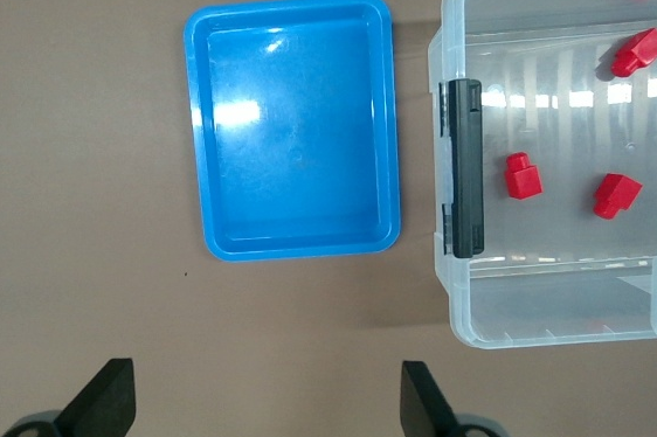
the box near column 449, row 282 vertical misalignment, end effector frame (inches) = down: 1.5
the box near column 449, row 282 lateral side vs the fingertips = right
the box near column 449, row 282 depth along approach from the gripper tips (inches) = 12.9
